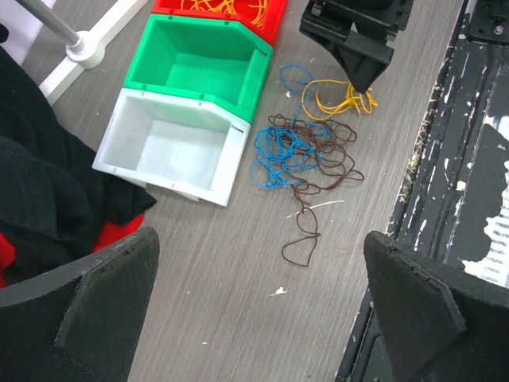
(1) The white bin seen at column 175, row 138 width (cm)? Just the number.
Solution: 11.9
